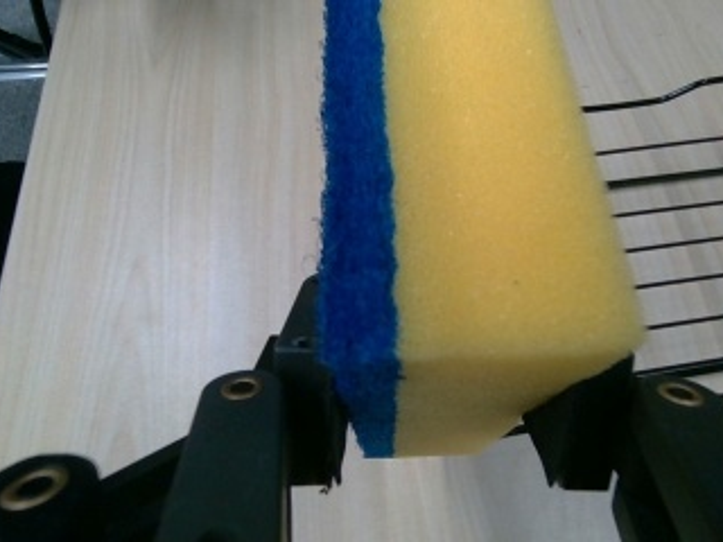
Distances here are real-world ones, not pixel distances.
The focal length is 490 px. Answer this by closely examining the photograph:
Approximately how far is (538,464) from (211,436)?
0.19 m

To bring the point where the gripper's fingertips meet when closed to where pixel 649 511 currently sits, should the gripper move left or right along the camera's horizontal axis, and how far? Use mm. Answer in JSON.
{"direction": "right", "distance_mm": 25}

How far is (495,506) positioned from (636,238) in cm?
15.5

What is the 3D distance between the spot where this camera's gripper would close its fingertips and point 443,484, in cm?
13.2

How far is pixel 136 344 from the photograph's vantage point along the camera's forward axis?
0.24 m

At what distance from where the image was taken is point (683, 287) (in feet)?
0.79

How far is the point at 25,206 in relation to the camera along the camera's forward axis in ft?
0.91

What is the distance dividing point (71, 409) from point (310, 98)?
0.21 metres

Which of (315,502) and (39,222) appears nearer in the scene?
(315,502)

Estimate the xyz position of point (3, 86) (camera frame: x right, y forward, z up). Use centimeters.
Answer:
(-86.4, 121.4, 44.5)

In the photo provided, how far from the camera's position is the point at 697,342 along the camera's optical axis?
23.0cm

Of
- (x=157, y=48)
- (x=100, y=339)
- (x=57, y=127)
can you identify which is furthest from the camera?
(x=157, y=48)

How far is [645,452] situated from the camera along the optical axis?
0.206 feet

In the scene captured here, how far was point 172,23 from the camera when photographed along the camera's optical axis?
33.5 centimetres

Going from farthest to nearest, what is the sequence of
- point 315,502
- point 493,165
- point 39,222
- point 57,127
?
point 57,127, point 39,222, point 315,502, point 493,165

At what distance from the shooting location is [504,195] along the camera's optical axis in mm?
60

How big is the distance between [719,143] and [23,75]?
4.794ft

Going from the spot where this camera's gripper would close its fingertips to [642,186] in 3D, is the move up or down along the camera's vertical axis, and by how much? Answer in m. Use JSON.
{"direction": "up", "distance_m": 0.054}

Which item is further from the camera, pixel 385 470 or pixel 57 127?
pixel 57 127

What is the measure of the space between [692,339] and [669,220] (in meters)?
0.07

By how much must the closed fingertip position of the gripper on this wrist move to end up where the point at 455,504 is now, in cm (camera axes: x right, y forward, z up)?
(2.7, 9.5, -9.3)

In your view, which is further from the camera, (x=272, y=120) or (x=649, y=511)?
(x=272, y=120)

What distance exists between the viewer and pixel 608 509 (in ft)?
0.67

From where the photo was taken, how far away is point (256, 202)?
273mm

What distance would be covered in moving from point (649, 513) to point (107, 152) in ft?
1.02

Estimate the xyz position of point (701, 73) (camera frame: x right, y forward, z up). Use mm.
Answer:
(214, 298, 125)

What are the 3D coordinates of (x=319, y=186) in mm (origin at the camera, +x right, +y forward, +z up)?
(-23, 275, 47)
